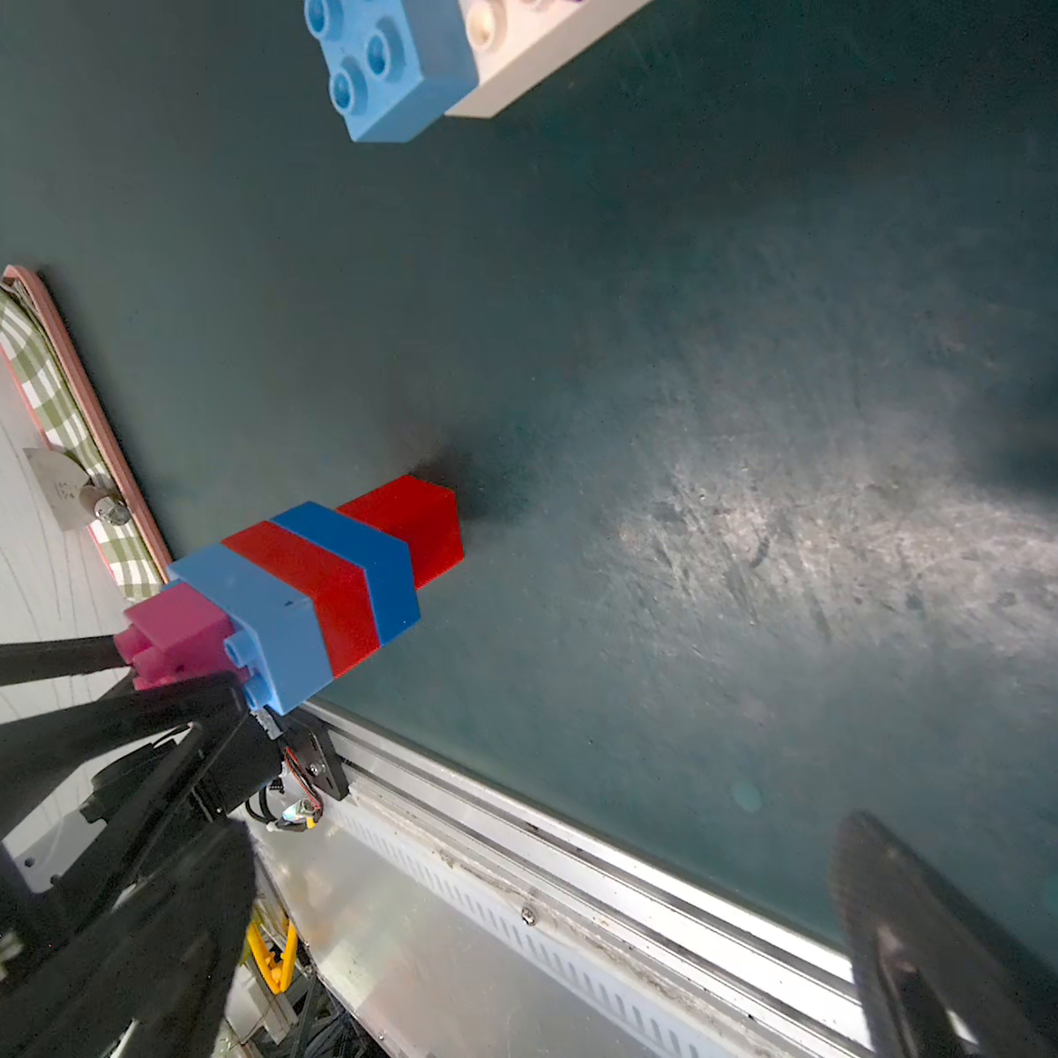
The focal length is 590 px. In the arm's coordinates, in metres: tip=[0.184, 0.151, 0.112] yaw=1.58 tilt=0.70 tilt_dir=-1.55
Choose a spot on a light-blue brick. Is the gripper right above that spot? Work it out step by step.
Light-blue brick: pixel (393, 63)
Spot straight below the gripper: (772, 571)
Offset right in the picture ~ -0.092 m
Offset up in the picture ~ 0.114 m
Picture right, in the arm's axes = (cos(yaw), sin(yaw)) = (cos(1.58), sin(1.58)) = (-0.009, 1.000)
Picture up, in the arm's axes = (-sin(yaw), cos(yaw)) = (-1.000, -0.009)
Move = offset right * picture right + offset up * picture up = -0.092 * (-0.009, 1.000) + 0.114 * (-1.000, -0.009) = (-0.113, -0.093) m
Goal = tip + move = (0.184, 0.151) + (-0.113, -0.093) = (0.071, 0.058) m
Length of the move = sqrt((-0.113)**2 + (-0.093)**2) = 0.146 m
Lined up (within 0.02 m)? 0.146 >= 0.02, so no
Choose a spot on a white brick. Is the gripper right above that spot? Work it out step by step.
White brick: pixel (539, 63)
Spot straight below the gripper: (772, 571)
Offset right in the picture ~ -0.074 m
Offset up in the picture ~ 0.116 m
Picture right, in the arm's axes = (cos(yaw), sin(yaw)) = (cos(1.58), sin(1.58)) = (-0.009, 1.000)
Picture up, in the arm's axes = (-sin(yaw), cos(yaw)) = (-1.000, -0.009)
Move = offset right * picture right + offset up * picture up = -0.074 * (-0.009, 1.000) + 0.116 * (-1.000, -0.009) = (-0.115, -0.075) m
Goal = tip + move = (0.184, 0.151) + (-0.115, -0.075) = (0.069, 0.076) m
Length of the move = sqrt((-0.115)**2 + (-0.075)**2) = 0.137 m
Lined up (within 0.02 m)? 0.137 >= 0.02, so no
